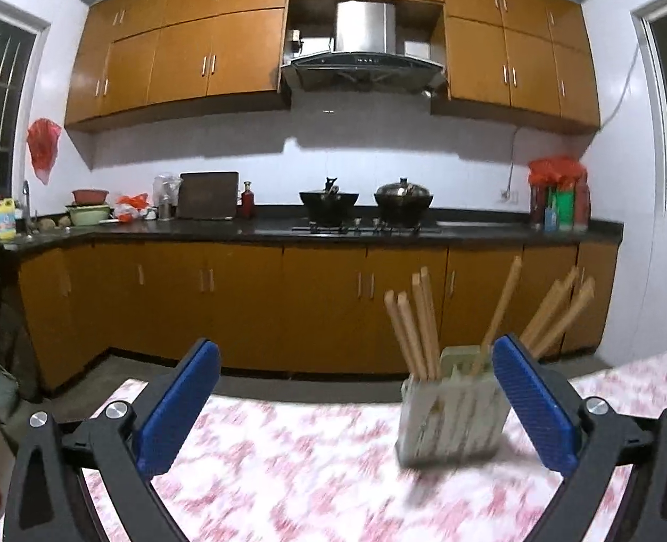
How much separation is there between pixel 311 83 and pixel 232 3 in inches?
28.41

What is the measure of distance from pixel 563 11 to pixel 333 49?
1655 mm

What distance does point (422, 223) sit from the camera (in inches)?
73.01

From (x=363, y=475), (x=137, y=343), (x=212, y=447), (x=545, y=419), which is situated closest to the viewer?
(x=545, y=419)

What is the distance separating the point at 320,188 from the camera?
1966 mm

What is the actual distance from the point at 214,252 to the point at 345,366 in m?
0.84

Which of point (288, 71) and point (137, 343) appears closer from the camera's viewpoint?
point (288, 71)

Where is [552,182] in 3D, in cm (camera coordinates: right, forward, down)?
(139.5, 170.2, -54.0)

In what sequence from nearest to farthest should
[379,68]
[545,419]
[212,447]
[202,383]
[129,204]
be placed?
1. [545,419]
2. [202,383]
3. [212,447]
4. [379,68]
5. [129,204]

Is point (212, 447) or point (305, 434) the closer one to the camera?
point (212, 447)

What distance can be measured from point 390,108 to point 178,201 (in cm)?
147.8

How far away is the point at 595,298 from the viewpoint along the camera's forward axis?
1.50 metres

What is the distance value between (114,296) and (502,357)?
77.44 inches

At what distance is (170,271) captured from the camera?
4.979ft

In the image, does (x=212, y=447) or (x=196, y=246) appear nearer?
(x=212, y=447)

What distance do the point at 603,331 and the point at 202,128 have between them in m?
2.94

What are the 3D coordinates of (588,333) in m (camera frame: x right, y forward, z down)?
(1.552, 1.552, 0.427)

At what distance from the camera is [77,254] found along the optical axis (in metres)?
1.38

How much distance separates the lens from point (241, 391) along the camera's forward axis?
60.39 inches

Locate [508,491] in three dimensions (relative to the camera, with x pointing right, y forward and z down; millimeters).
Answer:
(198, 284, 269)

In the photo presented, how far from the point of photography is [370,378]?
1.66 meters

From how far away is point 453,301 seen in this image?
1.51 m

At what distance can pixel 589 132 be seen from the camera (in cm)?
157.2
